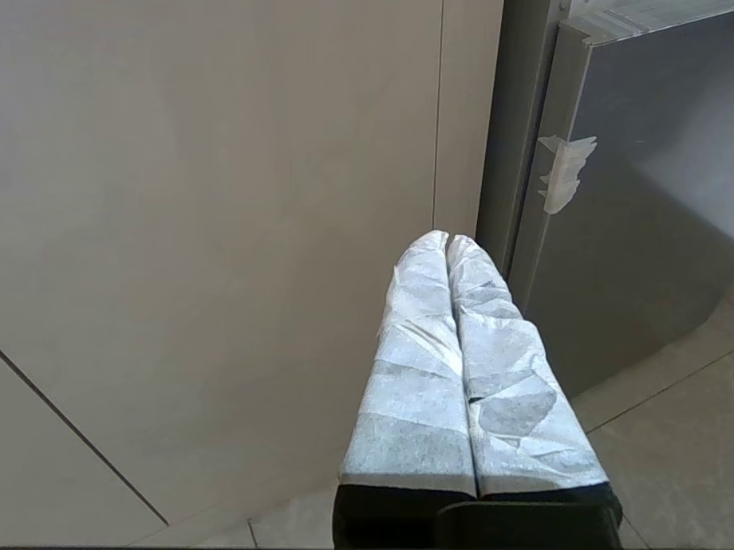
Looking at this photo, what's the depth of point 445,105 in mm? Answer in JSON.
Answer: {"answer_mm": 542}
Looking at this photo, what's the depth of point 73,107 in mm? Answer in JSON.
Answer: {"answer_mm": 391}
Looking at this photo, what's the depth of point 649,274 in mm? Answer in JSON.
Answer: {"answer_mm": 854}
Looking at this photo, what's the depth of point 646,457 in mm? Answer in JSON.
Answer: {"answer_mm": 1032}
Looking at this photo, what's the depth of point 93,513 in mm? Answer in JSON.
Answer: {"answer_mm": 746}
